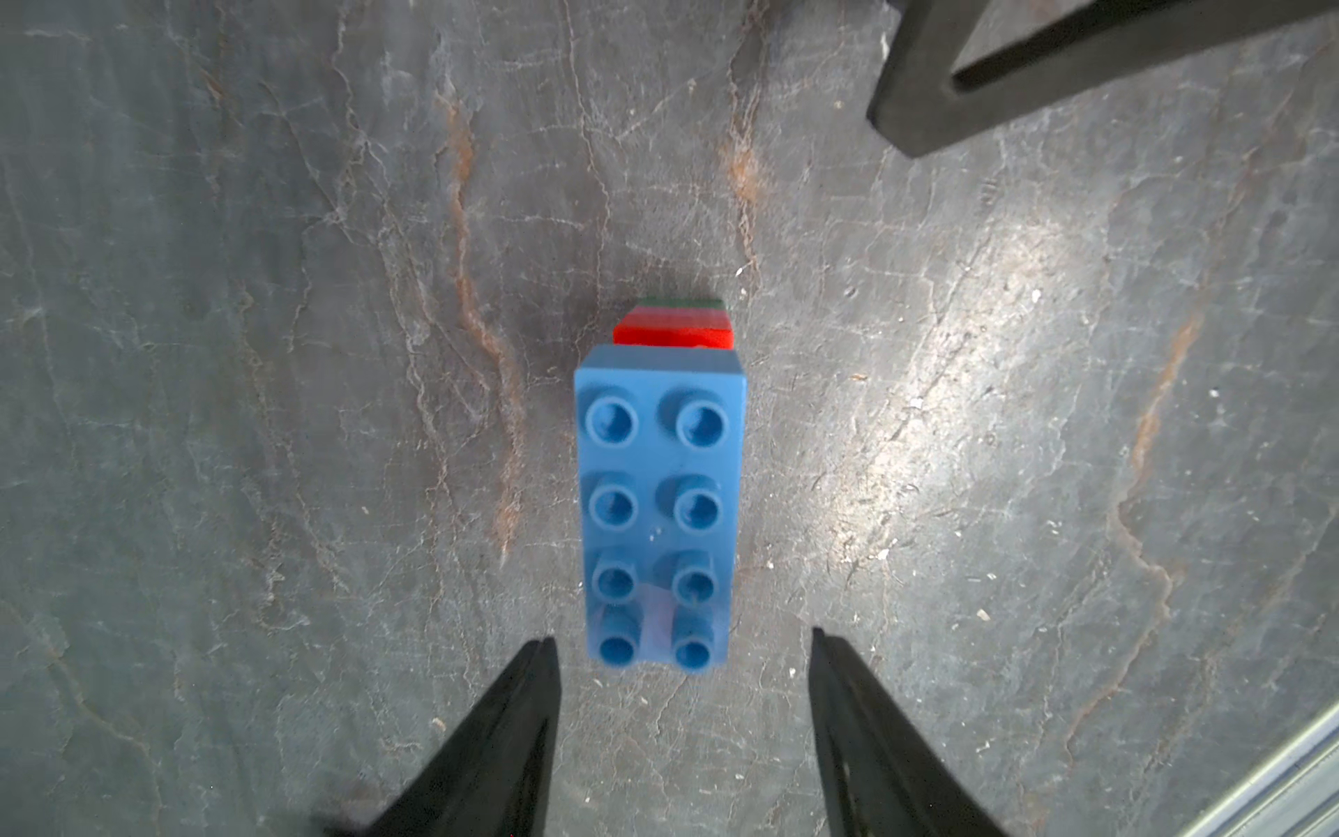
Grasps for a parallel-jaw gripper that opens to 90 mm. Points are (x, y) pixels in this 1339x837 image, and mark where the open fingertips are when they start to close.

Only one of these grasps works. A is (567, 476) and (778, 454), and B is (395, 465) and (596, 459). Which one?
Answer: A

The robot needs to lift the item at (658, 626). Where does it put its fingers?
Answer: [[565, 465], [776, 474]]

